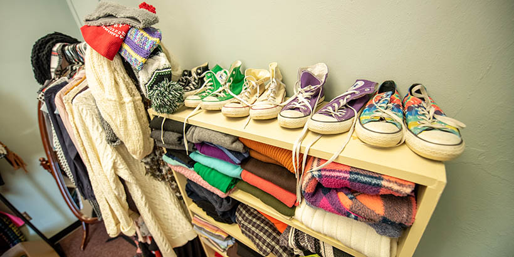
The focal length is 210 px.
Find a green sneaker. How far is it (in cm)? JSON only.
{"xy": [225, 89], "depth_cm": 84.5}
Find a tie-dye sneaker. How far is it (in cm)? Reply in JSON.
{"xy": [430, 127], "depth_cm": 49.4}
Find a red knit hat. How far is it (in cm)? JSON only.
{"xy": [105, 38], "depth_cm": 80.0}
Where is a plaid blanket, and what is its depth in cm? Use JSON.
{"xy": [359, 193], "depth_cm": 54.1}
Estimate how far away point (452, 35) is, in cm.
59.1
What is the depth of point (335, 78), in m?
0.795
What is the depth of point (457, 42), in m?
0.592
